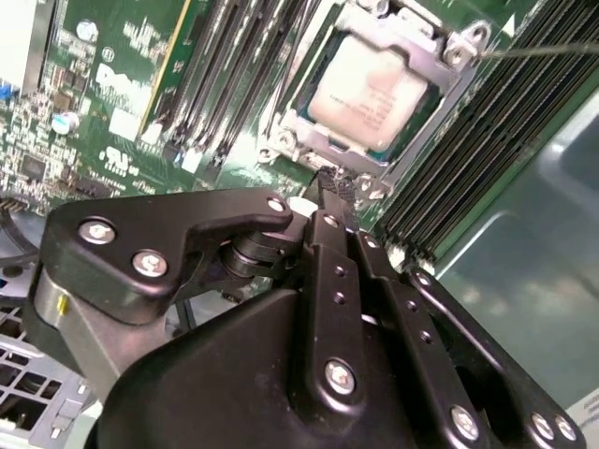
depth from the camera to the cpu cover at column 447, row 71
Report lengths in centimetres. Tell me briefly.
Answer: Estimated at 16.1 centimetres.
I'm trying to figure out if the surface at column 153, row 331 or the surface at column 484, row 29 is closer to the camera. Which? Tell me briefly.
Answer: The surface at column 153, row 331 is nearer the lens.
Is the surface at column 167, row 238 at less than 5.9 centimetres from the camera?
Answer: No.
